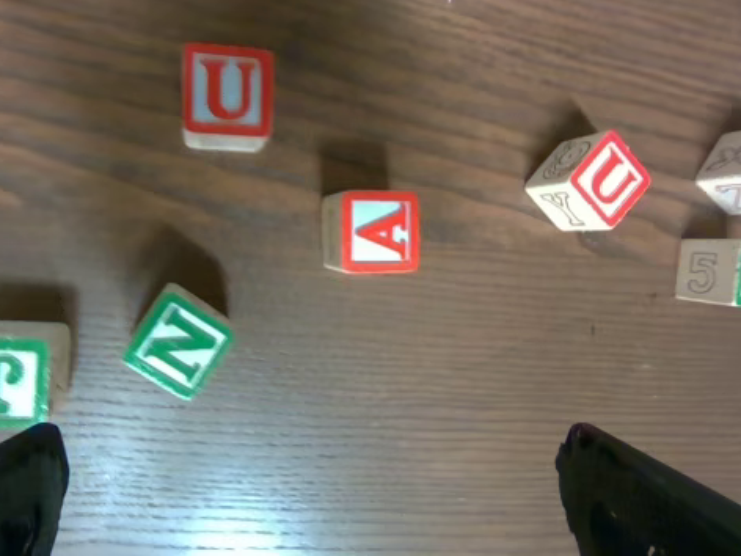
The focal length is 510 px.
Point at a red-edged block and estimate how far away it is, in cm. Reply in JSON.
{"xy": [369, 217], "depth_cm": 18.7}
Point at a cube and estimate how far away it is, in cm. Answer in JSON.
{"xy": [732, 270], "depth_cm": 22.8}
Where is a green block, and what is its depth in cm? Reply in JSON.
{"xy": [10, 357], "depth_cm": 16.4}
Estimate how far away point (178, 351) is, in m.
0.175
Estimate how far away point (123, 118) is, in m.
0.195
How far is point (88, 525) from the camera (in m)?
0.203
